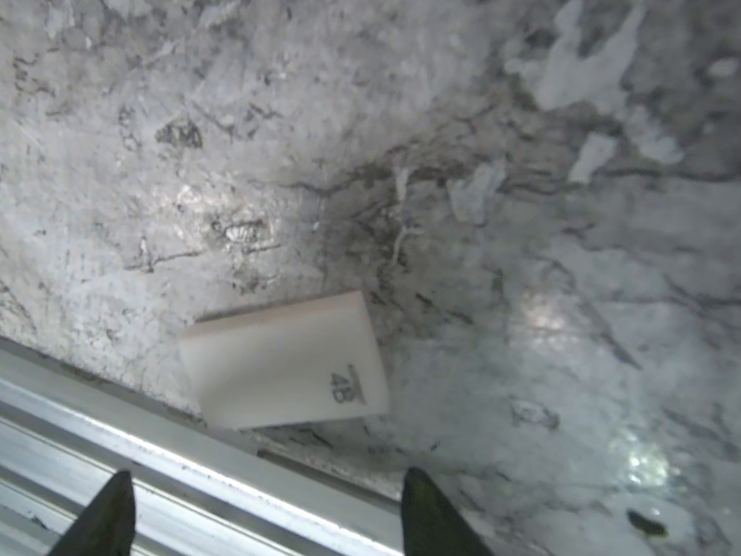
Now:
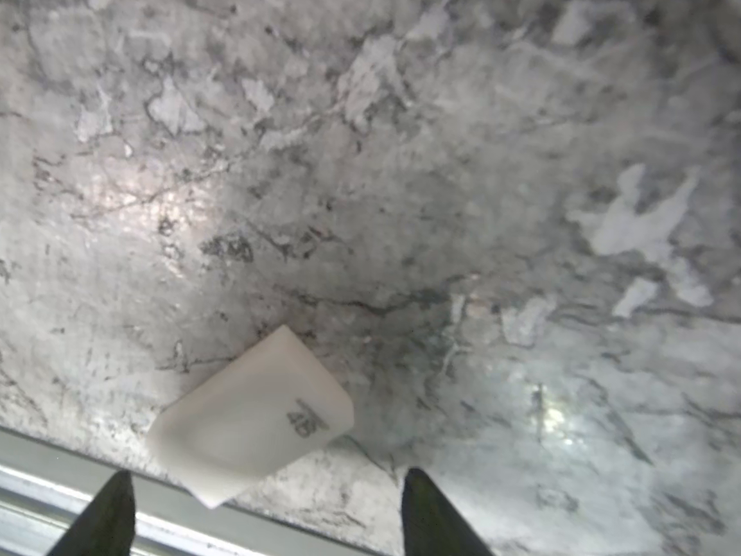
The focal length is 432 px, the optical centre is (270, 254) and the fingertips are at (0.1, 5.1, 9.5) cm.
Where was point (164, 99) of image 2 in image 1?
out of view
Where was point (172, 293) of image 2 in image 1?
[133, 186]
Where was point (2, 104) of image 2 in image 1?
out of view
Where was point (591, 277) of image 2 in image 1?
[540, 136]
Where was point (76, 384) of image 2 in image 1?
[58, 288]
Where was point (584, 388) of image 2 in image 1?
[548, 272]
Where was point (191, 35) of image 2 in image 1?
out of view
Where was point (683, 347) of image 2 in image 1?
[656, 215]
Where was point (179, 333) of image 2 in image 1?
[142, 229]
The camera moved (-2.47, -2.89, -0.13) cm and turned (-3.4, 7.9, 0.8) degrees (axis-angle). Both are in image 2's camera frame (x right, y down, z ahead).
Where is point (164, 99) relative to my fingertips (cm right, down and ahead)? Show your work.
Same point in image 1: out of view, so can't triangulate
Depth ≈ 8.3 cm
Right of the camera ≈ -2.0 cm
Down from the camera ≈ -2.8 cm
From the fingertips = (right, down, depth) - fingertips = (-2.0, -2.8, 8.3) - (0.1, 5.1, 9.5) = (-2.1, -7.9, -1.2) cm
Between the fingers? no
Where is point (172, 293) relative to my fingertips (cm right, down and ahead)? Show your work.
Same point in image 1: (133, 186)
Lens distortion: small
Without the rotation = (133, 186) rotated by (3.4, -7.9, -0.8) degrees = (61, 157)
Disparity in y = 157 - 293 = -136 px
Pixels from centre = 157 - 254 = -97 px
Depth = (focal length × move down - pixels from centre × move ahead) / disparity = (432 × (-2.89) - (-97) × (-0.13)) / (-136) = (-1248.48 - 12.61) / (-136) = -1261.09 / (-136) = 9.3 cm
Right of the camera = (x - centre x) × depth / focal length = (172 - 270) × 9.3 / 432 = -2.1 cm
Down from the camera = (y - centre y) × depth / focal length = (293 - 254) × 9.3 / 432 = 0.8 cm
From the fingertips = (right, down, depth) - fingertips = (-2.1, 0.8, 9.3) - (0.1, 5.1, 9.5) = (-2.2, -4.3, -0.2) cm
Between the fingers? no
